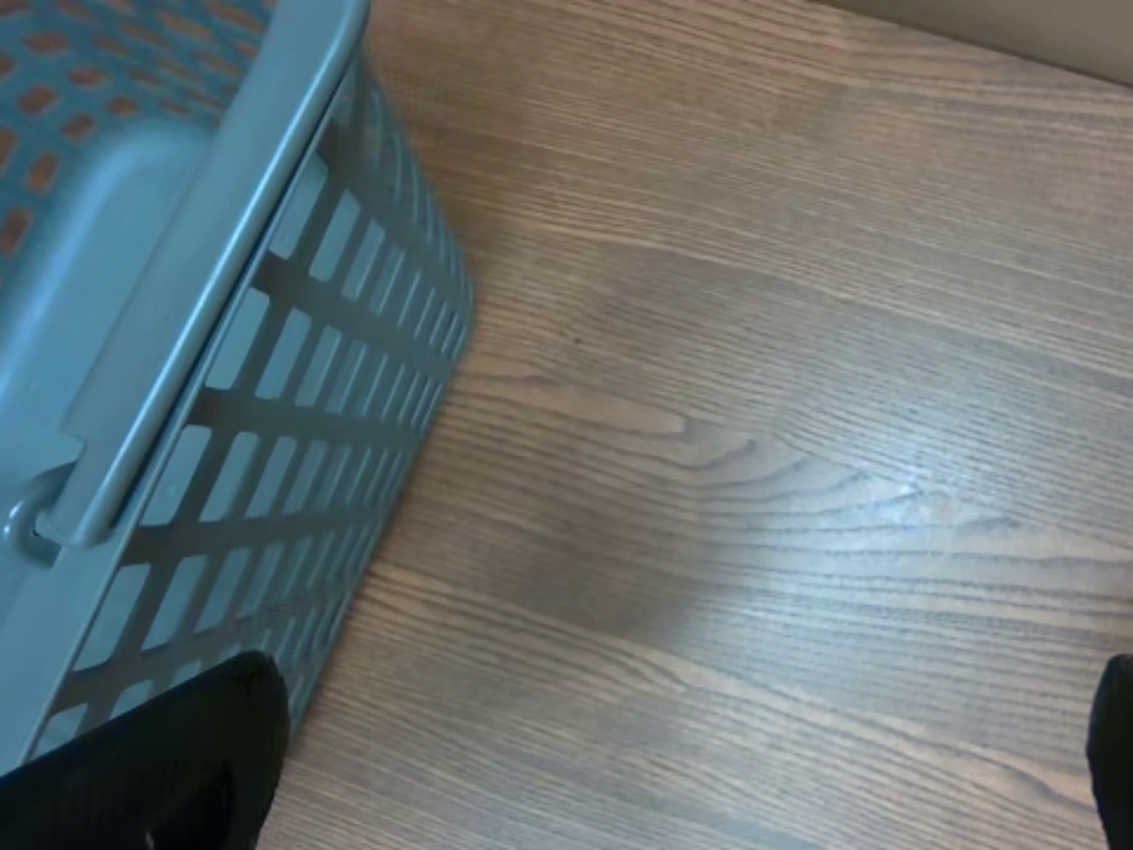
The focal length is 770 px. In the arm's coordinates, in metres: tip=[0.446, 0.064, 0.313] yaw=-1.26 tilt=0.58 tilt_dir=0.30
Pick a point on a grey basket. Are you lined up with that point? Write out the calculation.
Grey basket: at (197, 291)
Spot straight below the gripper: (671, 561)
Error right in the picture ≈ -0.094 m
Error up in the picture ≈ 0.066 m
Picture right, in the arm's axes = (cos(yaw), sin(yaw)) = (cos(-1.26), sin(-1.26)) = (0.306, -0.952)
Picture up, in the arm's axes = (-sin(yaw), cos(yaw)) = (0.952, 0.306)
Move = error right * picture right + error up * picture up = -0.094 * (0.306, -0.952) + 0.066 * (0.952, 0.306) = (0.034, 0.110) m
Goal = tip + move = (0.446, 0.064) + (0.034, 0.110) = (0.480, 0.174) m
Distance to move = sqrt(0.034^2 + 0.110^2) = 0.115 m
Lined up (within 0.02 m)? 0.115 >= 0.02, so no
